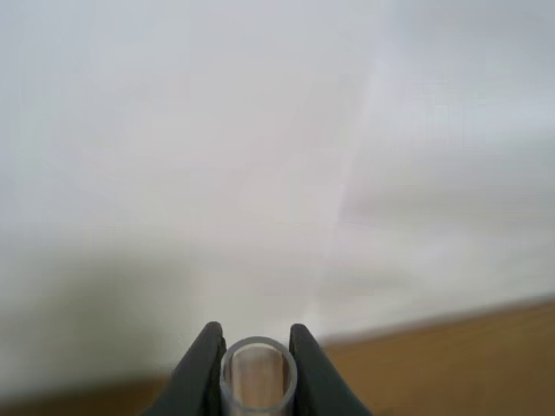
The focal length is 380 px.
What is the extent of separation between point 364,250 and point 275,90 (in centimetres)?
17.1

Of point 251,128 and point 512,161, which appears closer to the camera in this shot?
point 251,128

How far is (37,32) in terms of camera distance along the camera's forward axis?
6.74 inches

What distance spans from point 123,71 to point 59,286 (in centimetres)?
16.1

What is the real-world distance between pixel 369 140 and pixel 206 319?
7.85 inches

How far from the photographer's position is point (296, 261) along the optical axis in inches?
12.37

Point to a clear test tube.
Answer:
(258, 378)

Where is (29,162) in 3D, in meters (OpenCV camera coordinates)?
(-0.140, -0.026, 0.203)

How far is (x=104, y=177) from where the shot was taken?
0.222 m

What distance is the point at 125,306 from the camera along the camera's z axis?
0.938 feet

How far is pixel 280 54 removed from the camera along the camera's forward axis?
21.3 centimetres

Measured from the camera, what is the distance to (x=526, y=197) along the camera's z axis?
1.172 ft

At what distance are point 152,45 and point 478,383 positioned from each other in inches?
16.20

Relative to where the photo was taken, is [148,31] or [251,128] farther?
[251,128]

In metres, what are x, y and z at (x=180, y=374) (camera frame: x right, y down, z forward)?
(-0.018, 0.032, 0.070)

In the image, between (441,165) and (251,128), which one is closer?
(251,128)

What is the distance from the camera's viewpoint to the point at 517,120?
29.8 cm

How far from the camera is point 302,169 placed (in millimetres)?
263
